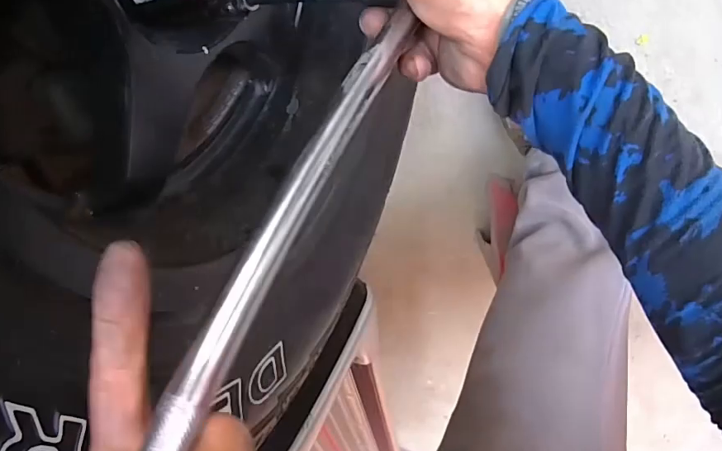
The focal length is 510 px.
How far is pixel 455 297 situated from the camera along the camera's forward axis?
1069 millimetres

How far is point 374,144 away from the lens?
1.469ft

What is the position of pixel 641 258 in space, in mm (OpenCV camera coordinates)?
(138, 15, 223)

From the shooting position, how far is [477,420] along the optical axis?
1.412 ft

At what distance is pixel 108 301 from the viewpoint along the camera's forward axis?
15.4 centimetres

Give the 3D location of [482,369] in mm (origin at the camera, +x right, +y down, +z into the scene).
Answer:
(122, 146, 490)

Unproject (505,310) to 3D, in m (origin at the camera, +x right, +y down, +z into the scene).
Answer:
(0.157, 0.092, 0.533)

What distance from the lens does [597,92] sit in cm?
20.9

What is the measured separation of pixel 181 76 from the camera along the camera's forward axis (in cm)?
29.3

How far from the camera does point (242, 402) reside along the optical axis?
0.918 ft

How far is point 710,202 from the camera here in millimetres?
192

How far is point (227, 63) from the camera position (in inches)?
17.18
